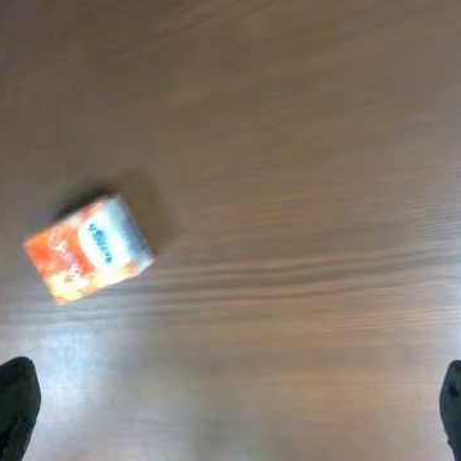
### how wide the small orange packet near (88,251) is? Roughly is fine.
I'd put it at 52 mm.

### Can u tell how long the small orange packet near (88,251) is
Roughly is fine.
That's around 76 mm.

